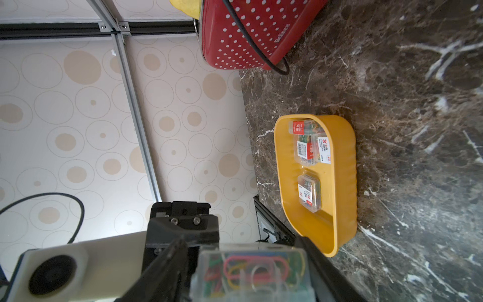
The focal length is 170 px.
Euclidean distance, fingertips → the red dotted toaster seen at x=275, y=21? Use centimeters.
31.5 cm
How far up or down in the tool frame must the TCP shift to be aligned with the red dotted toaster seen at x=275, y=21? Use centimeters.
14.1 cm up
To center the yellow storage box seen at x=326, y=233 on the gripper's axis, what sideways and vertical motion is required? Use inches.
6.8 in to the right and 8.3 in down
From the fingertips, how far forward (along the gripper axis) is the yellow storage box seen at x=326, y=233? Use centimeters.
17.8 cm
